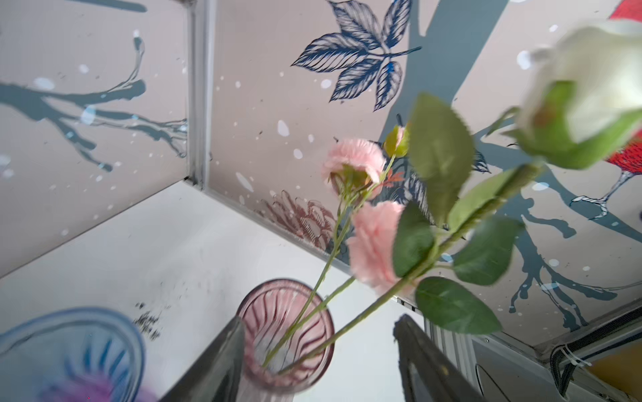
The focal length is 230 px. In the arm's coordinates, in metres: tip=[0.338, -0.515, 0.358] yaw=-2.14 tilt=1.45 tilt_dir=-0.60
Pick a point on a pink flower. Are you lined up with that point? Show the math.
Pink flower: pixel (375, 221)
Spot straight below the gripper: below the image
Gap right in the image: about 0.049 m
Gap up in the image: about 0.086 m
Image right, in the arm's axes = (cos(yaw), sin(yaw)) = (cos(-2.14), sin(-2.14)) = (-0.539, -0.842)
Image up, in the arm's axes = (-sin(yaw), cos(yaw)) = (0.842, -0.539)
Move = gap right * image right + gap up * image up = 0.049 * (-0.539, -0.842) + 0.086 * (0.842, -0.539) = (0.046, -0.088) m
New position = tip + move = (0.338, -0.515) + (0.046, -0.088) = (0.384, -0.603) m
Length of the move = sqrt(0.046^2 + (-0.088)^2) = 0.099 m
Lined up (within 0.02 m)? 0.099 >= 0.02, so no
